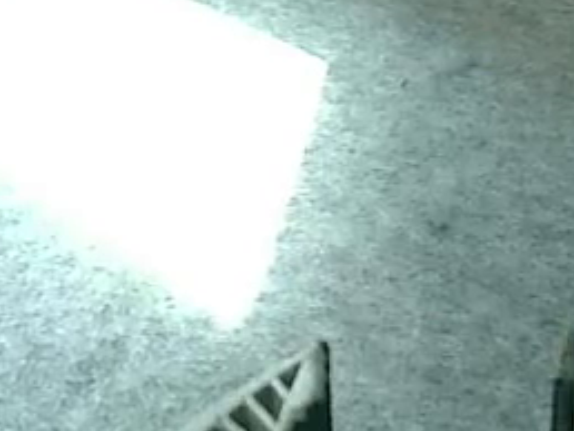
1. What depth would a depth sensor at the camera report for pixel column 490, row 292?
Looking through the camera, pixel column 490, row 292 is about 12.5 inches away.
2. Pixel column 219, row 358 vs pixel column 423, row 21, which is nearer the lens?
The nearer to the camera, of pixel column 219, row 358 and pixel column 423, row 21, is pixel column 219, row 358.
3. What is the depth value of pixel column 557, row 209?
The estimated depth of pixel column 557, row 209 from the camera is 13.8 inches.
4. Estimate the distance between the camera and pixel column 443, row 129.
The picture puts pixel column 443, row 129 at a depth of 15.3 inches.
